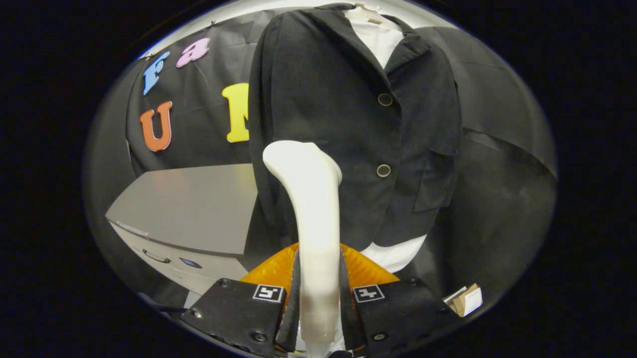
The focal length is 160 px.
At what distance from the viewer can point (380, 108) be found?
196 millimetres

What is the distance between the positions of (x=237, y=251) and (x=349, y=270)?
0.155 m

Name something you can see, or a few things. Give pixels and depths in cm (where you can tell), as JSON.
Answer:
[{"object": "small cardboard box", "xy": [468, 301]}, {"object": "grey cabinet", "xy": [194, 209], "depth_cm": 22.6}, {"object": "white garment steamer", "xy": [313, 219], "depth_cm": 12.0}, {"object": "black jacket", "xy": [358, 124], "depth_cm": 20.7}, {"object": "white shirt", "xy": [378, 40]}]

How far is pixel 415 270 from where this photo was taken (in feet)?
2.210

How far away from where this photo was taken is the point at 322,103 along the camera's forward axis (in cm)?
18.9

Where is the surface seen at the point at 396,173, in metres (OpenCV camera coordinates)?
(0.118, -0.017, 0.240)

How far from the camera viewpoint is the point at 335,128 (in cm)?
20.7

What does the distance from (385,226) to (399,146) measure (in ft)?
0.580

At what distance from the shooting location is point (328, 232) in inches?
4.62

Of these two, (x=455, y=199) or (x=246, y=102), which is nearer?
(x=455, y=199)

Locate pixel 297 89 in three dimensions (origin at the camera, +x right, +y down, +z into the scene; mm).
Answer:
(-35, -144, 178)

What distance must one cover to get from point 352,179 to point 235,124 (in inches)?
24.32

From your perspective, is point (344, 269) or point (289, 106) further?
point (289, 106)

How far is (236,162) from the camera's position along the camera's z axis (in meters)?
0.687

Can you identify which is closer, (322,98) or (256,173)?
(322,98)

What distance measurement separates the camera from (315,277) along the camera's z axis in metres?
0.098

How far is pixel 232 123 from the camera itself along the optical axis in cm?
57.3

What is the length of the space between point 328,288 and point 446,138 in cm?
32.2
